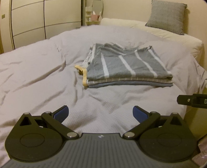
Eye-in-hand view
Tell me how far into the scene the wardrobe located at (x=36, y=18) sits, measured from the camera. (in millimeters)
1262
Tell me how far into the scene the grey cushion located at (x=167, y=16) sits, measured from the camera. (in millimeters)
599
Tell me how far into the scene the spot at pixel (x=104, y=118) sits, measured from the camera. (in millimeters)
191
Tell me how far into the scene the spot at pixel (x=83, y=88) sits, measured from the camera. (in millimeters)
276
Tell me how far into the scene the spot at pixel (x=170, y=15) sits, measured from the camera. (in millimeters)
574
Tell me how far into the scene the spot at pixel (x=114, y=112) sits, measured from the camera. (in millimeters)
207
